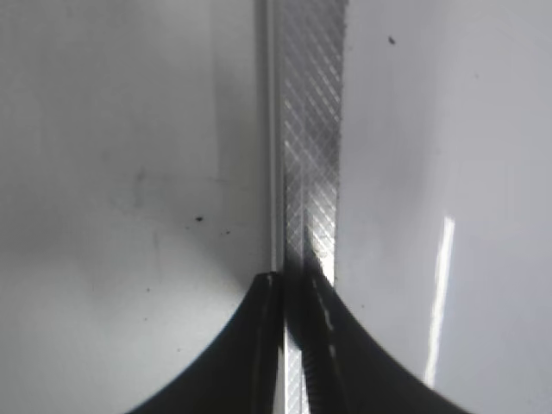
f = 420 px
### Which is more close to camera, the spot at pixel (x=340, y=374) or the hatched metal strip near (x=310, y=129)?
The spot at pixel (x=340, y=374)

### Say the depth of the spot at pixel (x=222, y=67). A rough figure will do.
11 centimeters

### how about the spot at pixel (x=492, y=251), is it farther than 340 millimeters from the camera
No

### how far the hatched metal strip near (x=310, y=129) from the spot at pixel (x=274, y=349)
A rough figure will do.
5 centimeters

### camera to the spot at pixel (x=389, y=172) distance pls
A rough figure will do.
12 centimeters

